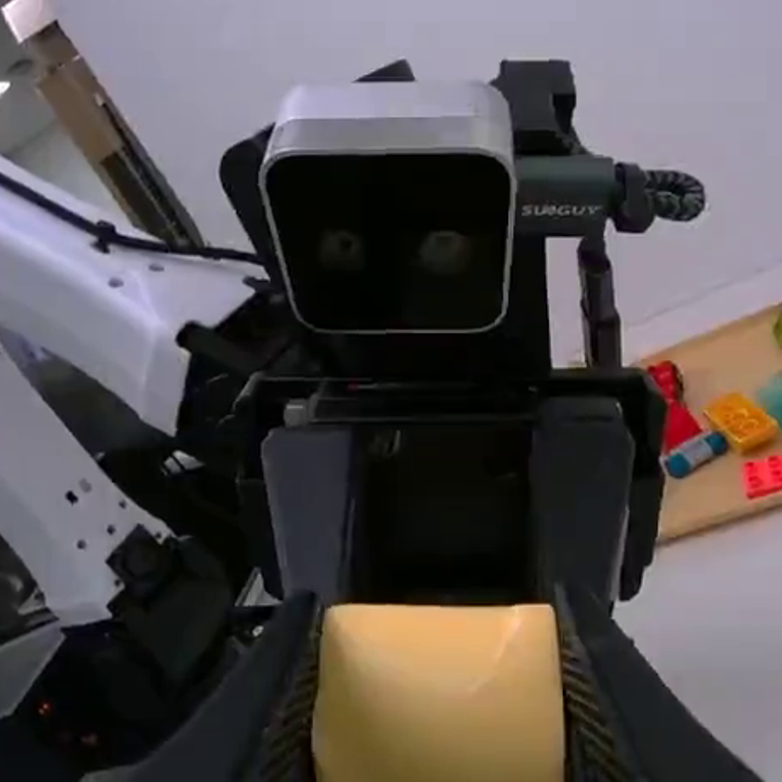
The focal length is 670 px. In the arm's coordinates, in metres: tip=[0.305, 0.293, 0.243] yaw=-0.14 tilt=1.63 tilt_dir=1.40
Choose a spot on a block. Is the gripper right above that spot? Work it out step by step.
Block: at (441, 699)
Going straight down, the gripper lands at: (447, 626)
Error right in the picture ≈ -0.001 m
Error up in the picture ≈ -0.011 m
Picture right, in the arm's axes = (cos(yaw), sin(yaw)) = (cos(-0.14), sin(-0.14)) = (0.990, -0.140)
Picture up, in the arm's axes = (-sin(yaw), cos(yaw)) = (0.140, 0.990)
Move = error right * picture right + error up * picture up = -0.001 * (0.990, -0.140) + (-0.011) * (0.140, 0.990) = (-0.003, -0.011) m
Goal = tip + move = (0.305, 0.293) + (-0.003, -0.011) = (0.302, 0.282) m
Distance to move = sqrt((-0.003)^2 + (-0.011)^2) = 0.011 m
Lined up (within 0.02 m)? 0.011 < 0.02, so yes
